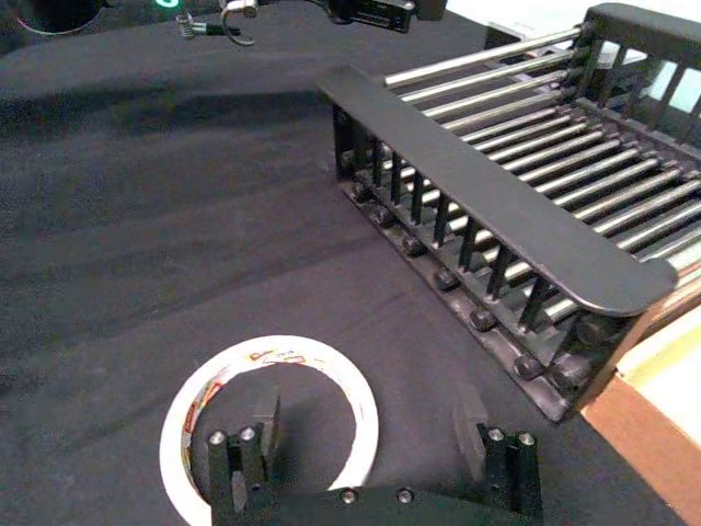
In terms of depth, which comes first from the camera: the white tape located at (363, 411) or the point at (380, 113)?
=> The white tape located at (363, 411) is closer.
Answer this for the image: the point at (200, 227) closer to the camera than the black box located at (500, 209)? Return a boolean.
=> false
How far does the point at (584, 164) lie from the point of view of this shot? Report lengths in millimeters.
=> About 325 millimeters.
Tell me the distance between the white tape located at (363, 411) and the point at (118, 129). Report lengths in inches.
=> Roughly 14.9 inches in a straight line.
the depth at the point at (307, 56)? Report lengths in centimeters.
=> The camera is 52.7 centimeters from the point at (307, 56).
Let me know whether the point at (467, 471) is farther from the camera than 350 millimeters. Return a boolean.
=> false
